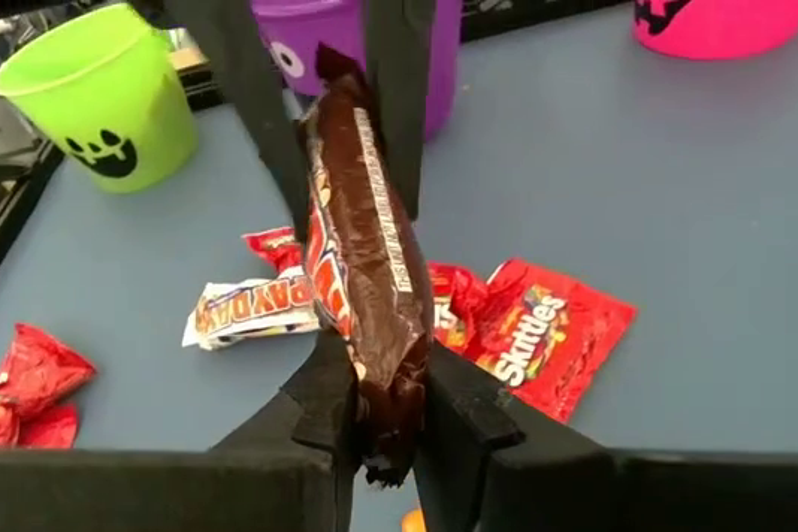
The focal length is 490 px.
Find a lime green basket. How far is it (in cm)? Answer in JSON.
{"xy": [88, 81], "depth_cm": 36.2}
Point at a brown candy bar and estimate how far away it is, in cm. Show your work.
Location: (365, 266)
Edge pixels: (311, 280), (417, 248)
Size in pixels = sqrt((417 - 311)^2 + (280 - 248)^2) = 111 px
Physical size ≈ 2.1 cm
Distance from the camera = focal length * physical size / size in pixels = 490 * 2.1 / 111 = 9.3 cm
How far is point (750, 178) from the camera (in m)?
0.28
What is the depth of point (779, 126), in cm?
29.8
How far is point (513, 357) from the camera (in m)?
0.24
